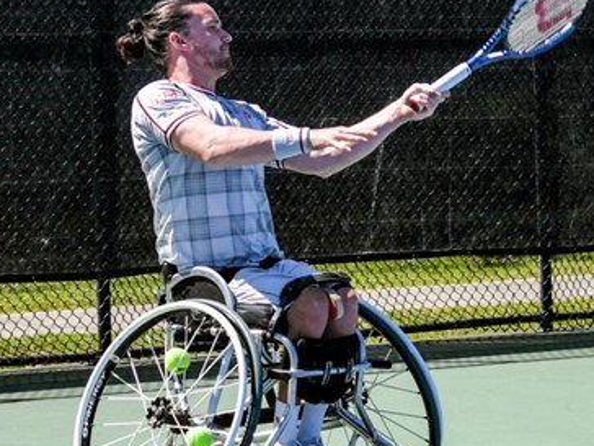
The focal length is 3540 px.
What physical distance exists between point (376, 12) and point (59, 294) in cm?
419

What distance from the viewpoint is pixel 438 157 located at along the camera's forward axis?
54.1ft

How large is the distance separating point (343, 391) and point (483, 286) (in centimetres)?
1058

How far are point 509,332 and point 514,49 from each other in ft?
24.4

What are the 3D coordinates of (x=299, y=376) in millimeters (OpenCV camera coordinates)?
(7, 414, 9559)

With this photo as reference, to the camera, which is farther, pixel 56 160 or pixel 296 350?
pixel 56 160

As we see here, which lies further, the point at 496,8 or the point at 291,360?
the point at 496,8

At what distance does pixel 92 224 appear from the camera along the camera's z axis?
15.3 metres

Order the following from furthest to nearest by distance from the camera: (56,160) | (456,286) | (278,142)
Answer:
(456,286) → (56,160) → (278,142)

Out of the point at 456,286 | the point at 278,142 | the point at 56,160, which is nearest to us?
the point at 278,142

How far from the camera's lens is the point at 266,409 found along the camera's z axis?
33.0ft

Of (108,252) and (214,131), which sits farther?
(108,252)

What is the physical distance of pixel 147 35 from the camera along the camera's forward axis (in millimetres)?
10340

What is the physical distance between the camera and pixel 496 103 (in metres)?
16.7

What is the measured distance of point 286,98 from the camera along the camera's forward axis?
52.2 ft

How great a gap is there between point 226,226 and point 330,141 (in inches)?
29.6

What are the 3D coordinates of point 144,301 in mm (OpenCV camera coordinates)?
(-821, 422, 19116)

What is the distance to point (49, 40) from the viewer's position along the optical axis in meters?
15.1

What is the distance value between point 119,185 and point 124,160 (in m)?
0.11

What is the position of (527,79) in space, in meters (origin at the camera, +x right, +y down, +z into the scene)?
(1.10, -0.68, 16.82)

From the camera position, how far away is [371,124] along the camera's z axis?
365 inches

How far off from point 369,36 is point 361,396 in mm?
6309

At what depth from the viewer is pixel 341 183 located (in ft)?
53.1
